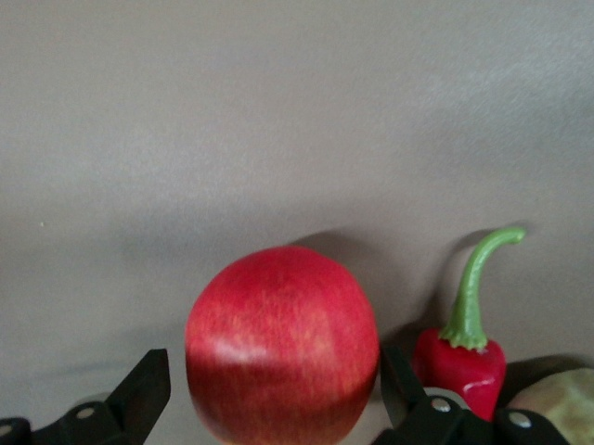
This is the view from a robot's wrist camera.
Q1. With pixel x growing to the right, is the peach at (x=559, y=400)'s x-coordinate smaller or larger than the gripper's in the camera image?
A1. Larger.

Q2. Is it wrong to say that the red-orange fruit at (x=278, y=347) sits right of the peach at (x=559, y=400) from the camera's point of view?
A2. Yes.

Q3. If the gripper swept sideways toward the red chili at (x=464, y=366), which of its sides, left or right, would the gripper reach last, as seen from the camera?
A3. Right.

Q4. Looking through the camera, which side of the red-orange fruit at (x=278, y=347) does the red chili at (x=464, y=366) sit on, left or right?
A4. Right.

